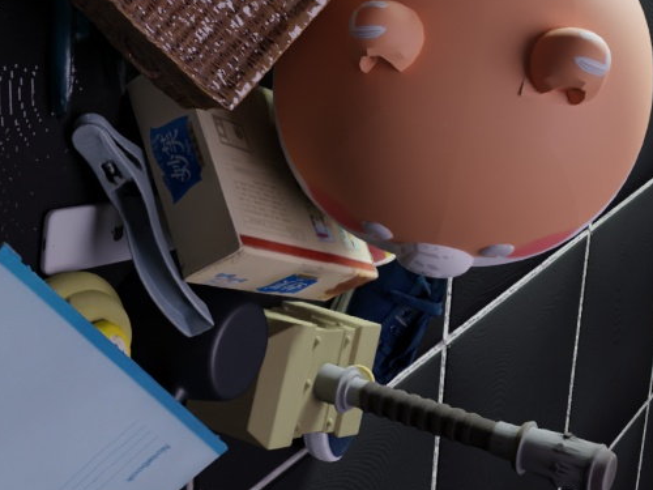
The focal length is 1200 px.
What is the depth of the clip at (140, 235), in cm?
85.8
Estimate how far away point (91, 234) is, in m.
0.852
